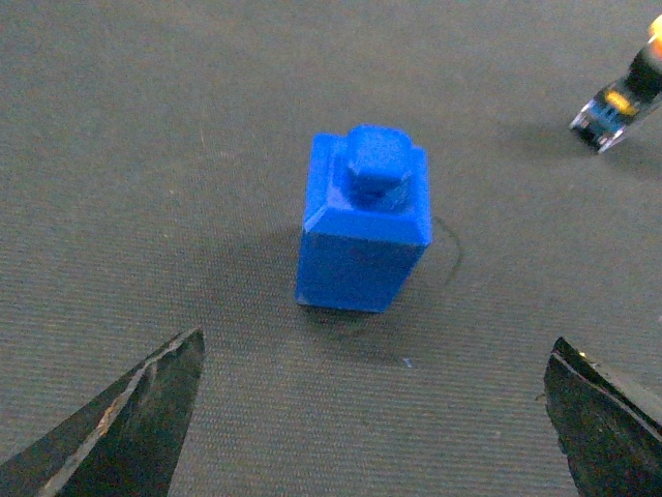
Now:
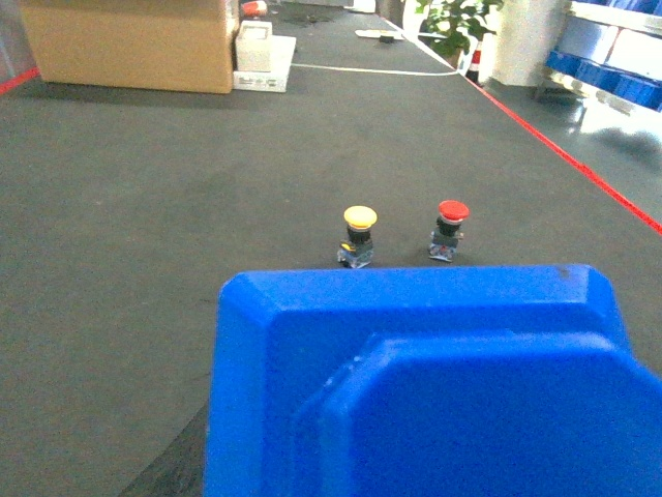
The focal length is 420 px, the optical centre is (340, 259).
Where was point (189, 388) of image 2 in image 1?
[313, 379]
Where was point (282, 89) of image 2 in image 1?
out of view
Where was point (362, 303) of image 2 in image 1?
moved
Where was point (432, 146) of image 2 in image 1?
out of view
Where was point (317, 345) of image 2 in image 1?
moved
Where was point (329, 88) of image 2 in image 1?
out of view
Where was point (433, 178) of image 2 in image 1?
out of view
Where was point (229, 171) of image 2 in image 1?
out of view
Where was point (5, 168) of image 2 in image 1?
out of view
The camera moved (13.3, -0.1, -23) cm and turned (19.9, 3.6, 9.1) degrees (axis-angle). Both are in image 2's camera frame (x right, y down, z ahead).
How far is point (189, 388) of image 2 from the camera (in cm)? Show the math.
Match in image 1: (313, 379)
Lens distortion: small
Corrected for the turn = (313, 379) rotated by (-19.9, -3.6, -9.1) degrees = (315, 569)
Shift in y = 569 − 388 = 181 px
Pixels from centre = 569 − 259 = 310 px
Depth = (focal length × move down − pixels from centre × move ahead) ÷ shift = (420 × (-0.1) − 310 × (-23)) ÷ 181 = (-42 − (-7130)) ÷ 181 = 7088 ÷ 181 = 39.2 cm
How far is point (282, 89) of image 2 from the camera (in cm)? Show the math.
Match in image 1: out of view, so can't triangulate
Estimated depth ≈ 115.4 cm
